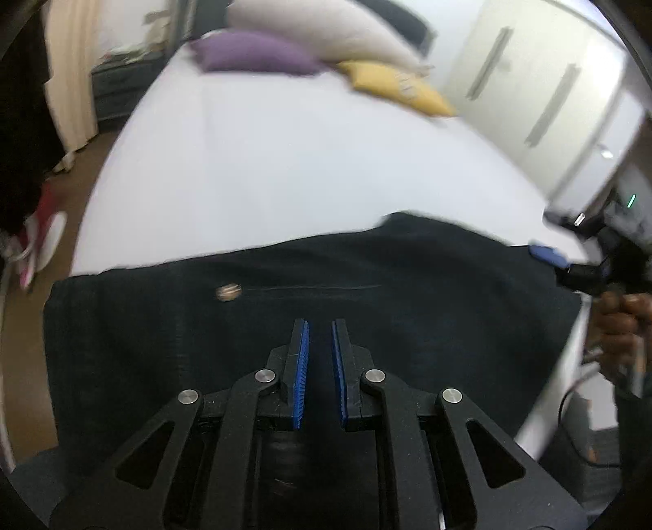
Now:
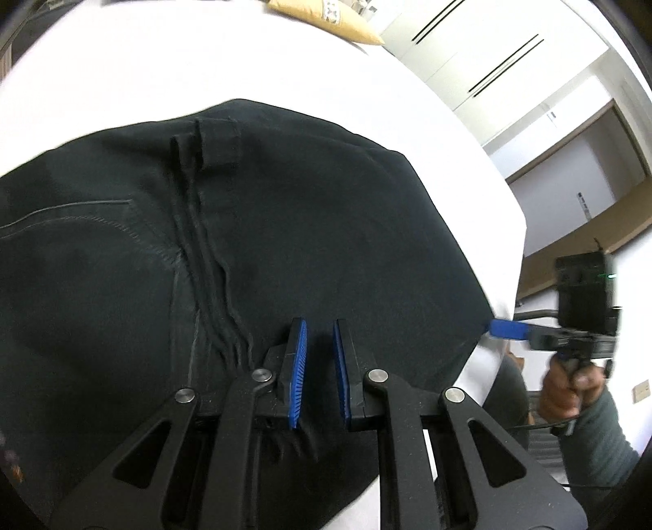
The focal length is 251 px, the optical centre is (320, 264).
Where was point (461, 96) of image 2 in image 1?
[520, 147]
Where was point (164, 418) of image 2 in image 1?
on the gripper
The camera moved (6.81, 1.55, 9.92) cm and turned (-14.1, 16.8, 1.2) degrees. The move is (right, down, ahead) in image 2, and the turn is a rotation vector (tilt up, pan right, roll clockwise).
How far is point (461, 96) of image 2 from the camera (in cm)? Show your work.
In image 1: (520, 147)
Lens distortion: too large to triangulate
Estimated depth ≈ 183.6 cm
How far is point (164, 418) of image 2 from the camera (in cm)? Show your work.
In image 1: it moves with the camera, so can't triangulate
Estimated depth ≈ 5.5 cm
